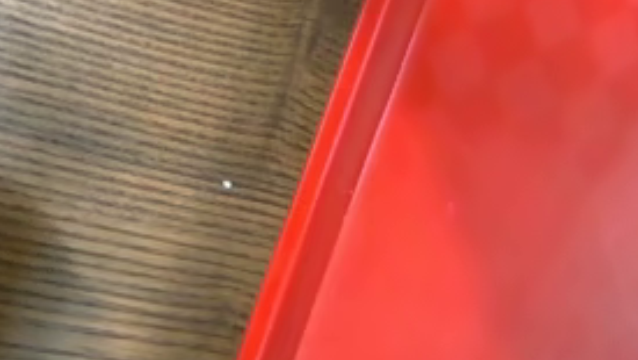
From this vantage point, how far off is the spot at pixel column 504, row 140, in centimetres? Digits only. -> 17.4
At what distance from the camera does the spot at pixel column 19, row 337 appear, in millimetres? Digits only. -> 168
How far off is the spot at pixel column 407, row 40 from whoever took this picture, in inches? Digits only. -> 6.5
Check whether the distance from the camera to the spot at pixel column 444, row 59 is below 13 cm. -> No
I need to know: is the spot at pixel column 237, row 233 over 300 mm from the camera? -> No
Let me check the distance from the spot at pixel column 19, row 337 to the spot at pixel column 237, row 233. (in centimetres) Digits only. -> 5.2
